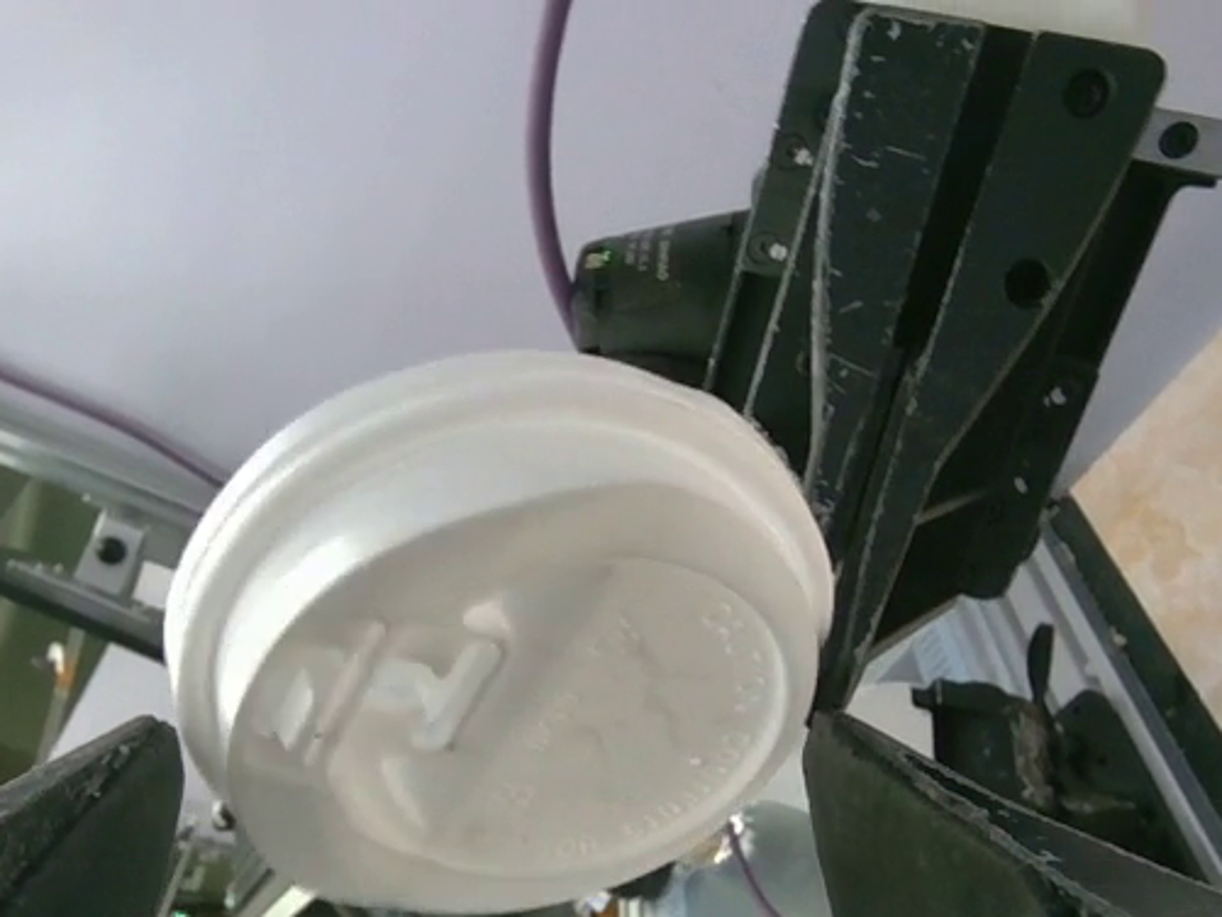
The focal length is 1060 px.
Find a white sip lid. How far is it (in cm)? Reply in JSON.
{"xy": [501, 598], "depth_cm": 12.0}
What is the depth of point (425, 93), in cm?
62.6
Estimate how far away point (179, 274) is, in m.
0.709
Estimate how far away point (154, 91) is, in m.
0.636
